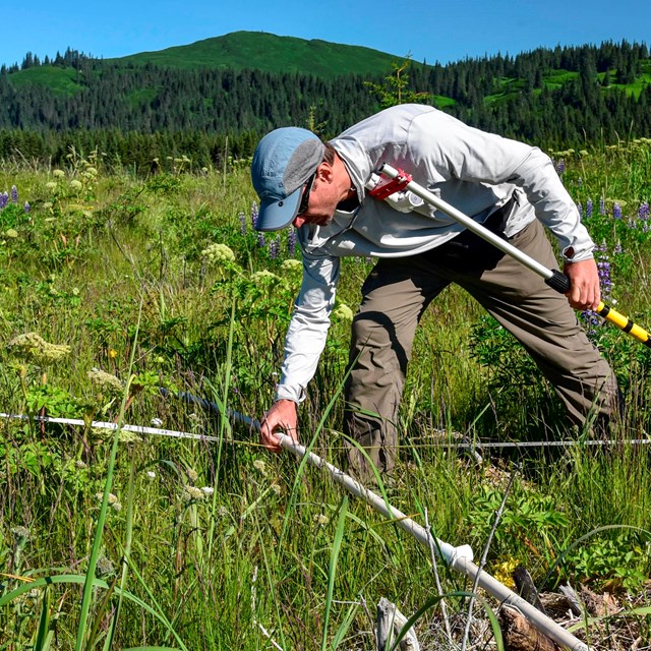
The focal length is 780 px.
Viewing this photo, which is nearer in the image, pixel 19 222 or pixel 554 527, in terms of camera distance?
pixel 554 527

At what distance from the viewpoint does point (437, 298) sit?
5.15 m

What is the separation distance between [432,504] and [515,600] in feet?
2.31

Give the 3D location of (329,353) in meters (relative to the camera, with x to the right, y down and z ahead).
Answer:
(0.02, 0.14, 3.89)

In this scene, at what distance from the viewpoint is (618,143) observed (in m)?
8.69

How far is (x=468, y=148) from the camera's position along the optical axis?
2.93 metres

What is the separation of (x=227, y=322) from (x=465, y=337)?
1.46m

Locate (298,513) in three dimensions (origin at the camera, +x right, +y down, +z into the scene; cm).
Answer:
(-9, 64, 266)

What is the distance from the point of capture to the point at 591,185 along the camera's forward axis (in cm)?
784

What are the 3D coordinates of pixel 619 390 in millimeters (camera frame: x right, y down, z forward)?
(1304, 286, 3432)

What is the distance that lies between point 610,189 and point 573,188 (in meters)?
0.38

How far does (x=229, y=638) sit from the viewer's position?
1997 mm

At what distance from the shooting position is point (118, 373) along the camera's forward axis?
12.6ft

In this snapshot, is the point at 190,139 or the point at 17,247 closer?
the point at 17,247

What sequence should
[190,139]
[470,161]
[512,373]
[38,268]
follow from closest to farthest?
[470,161], [512,373], [38,268], [190,139]

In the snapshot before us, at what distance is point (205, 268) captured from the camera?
5.49 m

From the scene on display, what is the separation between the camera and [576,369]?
332cm

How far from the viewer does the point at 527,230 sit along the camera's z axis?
3416mm

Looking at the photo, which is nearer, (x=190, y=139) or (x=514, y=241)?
(x=514, y=241)

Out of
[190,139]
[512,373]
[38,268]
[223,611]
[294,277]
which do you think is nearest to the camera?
[223,611]

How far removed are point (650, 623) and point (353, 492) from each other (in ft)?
3.14

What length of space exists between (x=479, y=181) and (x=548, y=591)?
1527 millimetres

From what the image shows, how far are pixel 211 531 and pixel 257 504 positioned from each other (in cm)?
55
